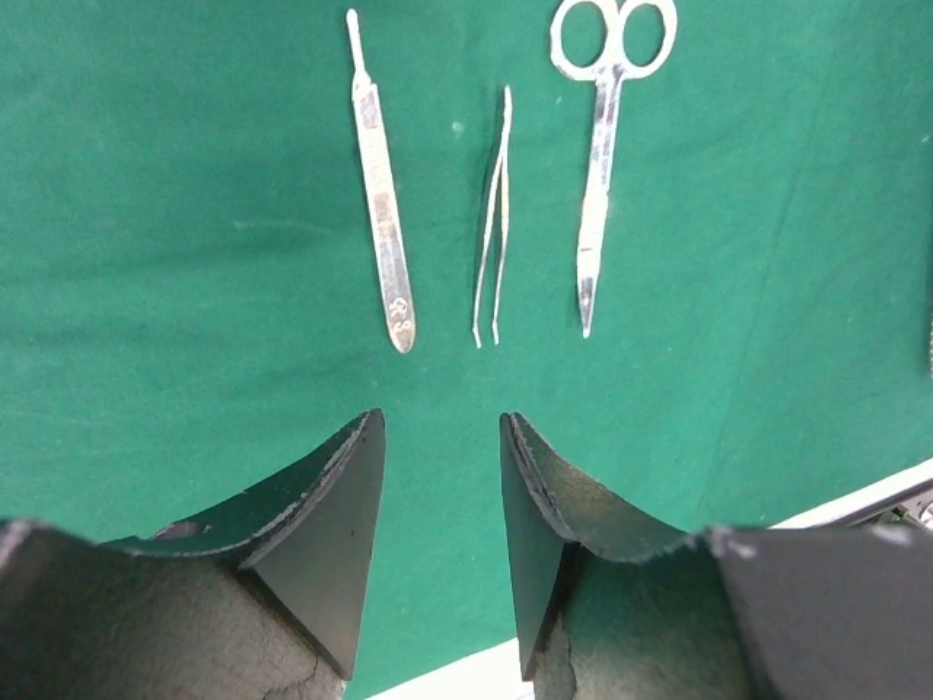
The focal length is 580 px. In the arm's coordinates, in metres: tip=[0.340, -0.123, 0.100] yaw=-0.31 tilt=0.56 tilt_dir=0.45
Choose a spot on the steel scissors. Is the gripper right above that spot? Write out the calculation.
Steel scissors: at (614, 66)
Spot straight below the gripper: (361, 302)
Gap right in the picture ~ 0.101 m
Gap up in the picture ~ 0.079 m
Picture right, in the arm's axes = (cos(yaw), sin(yaw)) = (cos(-0.31), sin(-0.31)) = (0.952, -0.305)
Picture up, in the arm's axes = (-sin(yaw), cos(yaw)) = (0.305, 0.952)
Move = gap right * picture right + gap up * picture up = 0.101 * (0.952, -0.305) + 0.079 * (0.305, 0.952) = (0.120, 0.044) m
Target = tip + move = (0.340, -0.123) + (0.120, 0.044) = (0.460, -0.079) m
Length of the move = sqrt(0.120**2 + 0.044**2) = 0.128 m
Lined up (within 0.02 m)? 0.128 >= 0.02, so no
